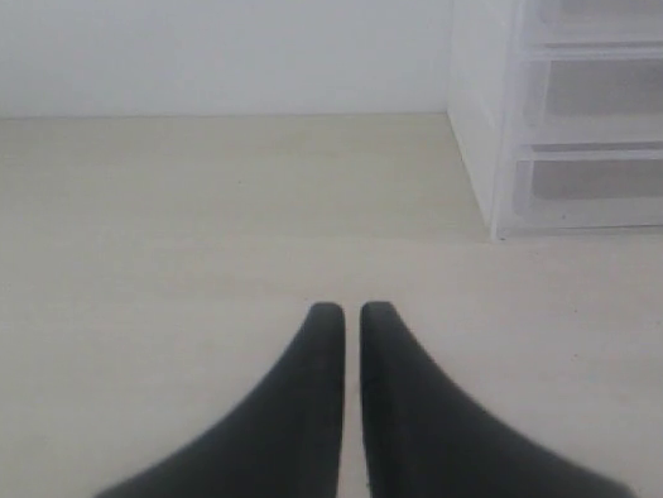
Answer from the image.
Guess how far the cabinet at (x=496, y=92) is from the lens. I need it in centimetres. 43.8 centimeters
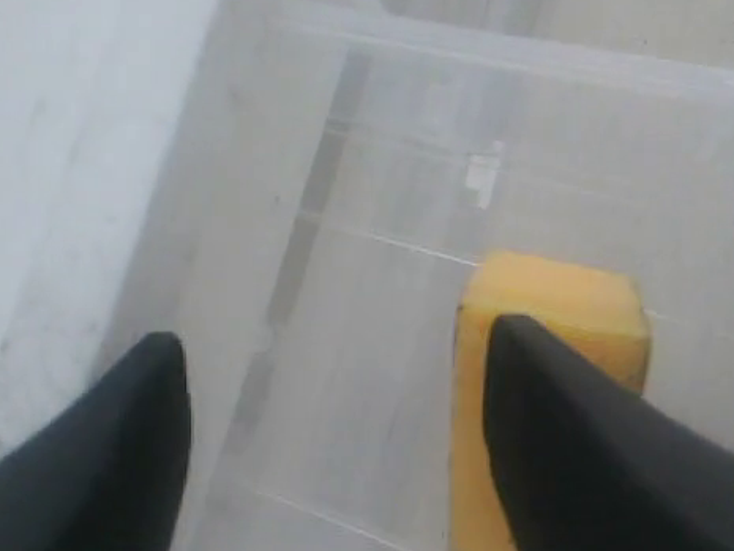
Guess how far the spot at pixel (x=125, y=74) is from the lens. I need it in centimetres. 14.2 centimeters
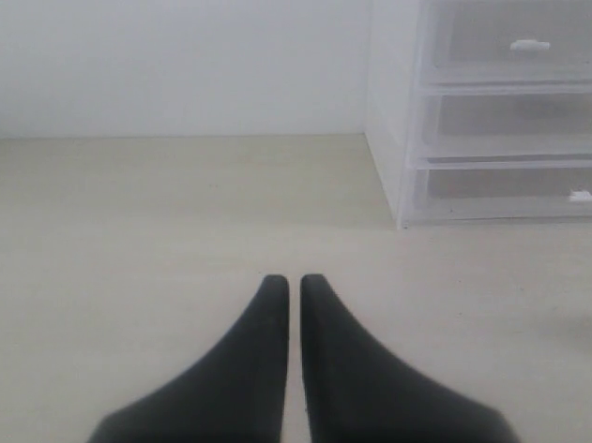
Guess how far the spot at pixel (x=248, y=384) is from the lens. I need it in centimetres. 6.6 centimeters
